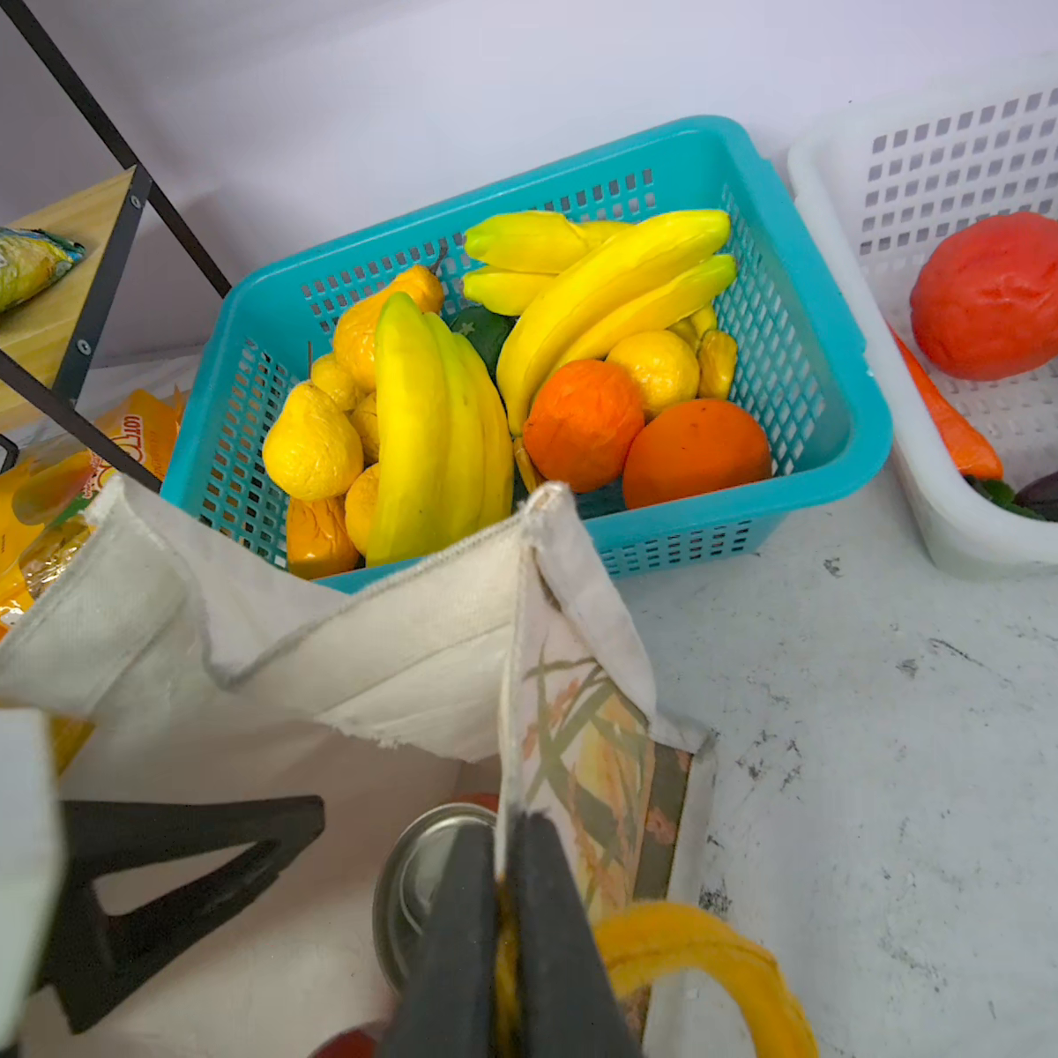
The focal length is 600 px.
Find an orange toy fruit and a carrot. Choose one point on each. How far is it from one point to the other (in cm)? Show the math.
Orange toy fruit: at (701, 450), depth ≈ 28.6 cm
Carrot: at (972, 450), depth ≈ 28.1 cm
Gap across the image ≈ 12.6 cm
Depth gap = 28.6 - 28.1 = 0.5 cm
Total distance = √(gap across the image² + depth gap²) = √(12.6² + 0.5²) = 12.6 cm
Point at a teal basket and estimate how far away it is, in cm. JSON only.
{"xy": [807, 391], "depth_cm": 26.9}
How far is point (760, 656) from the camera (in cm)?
30.2
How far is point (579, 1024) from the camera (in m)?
0.058
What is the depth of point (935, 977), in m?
0.228
